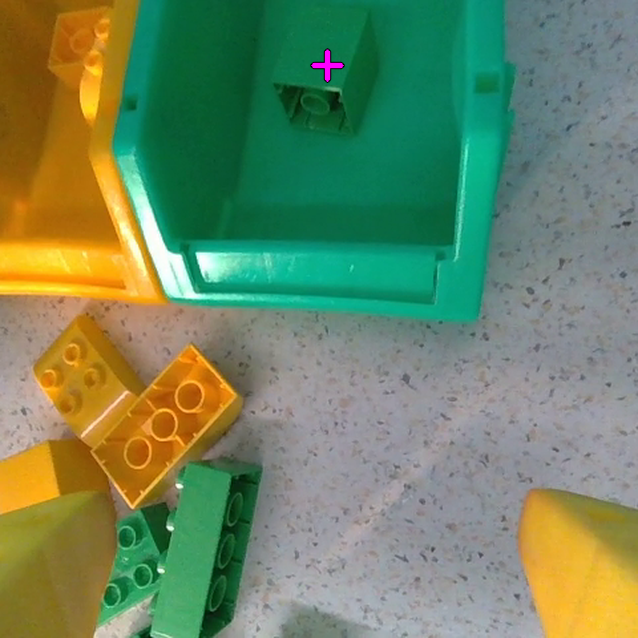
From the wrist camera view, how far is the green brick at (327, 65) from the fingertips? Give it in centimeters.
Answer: About 17.6 centimeters.
